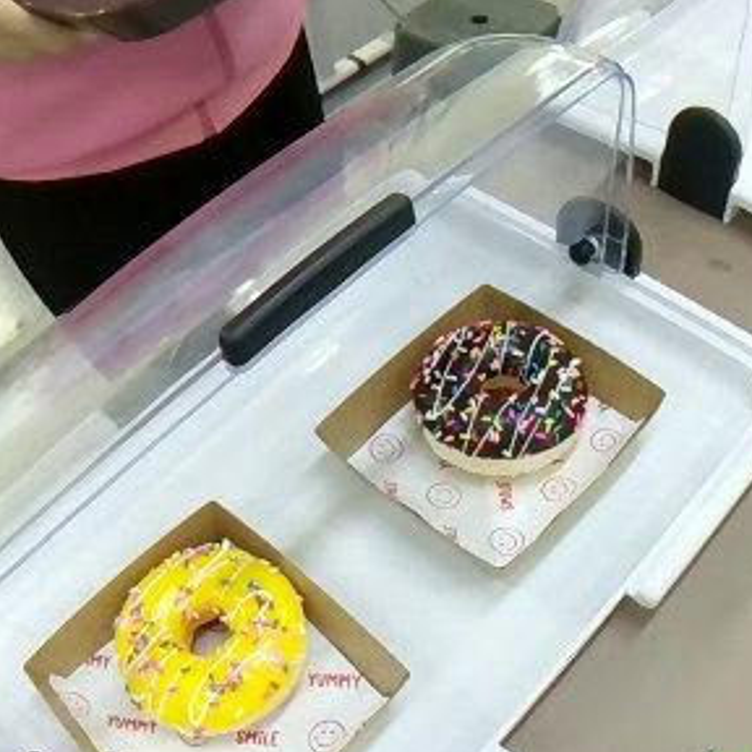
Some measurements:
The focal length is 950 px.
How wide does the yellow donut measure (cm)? approx. 9 centimetres
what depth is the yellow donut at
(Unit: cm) approx. 42 centimetres
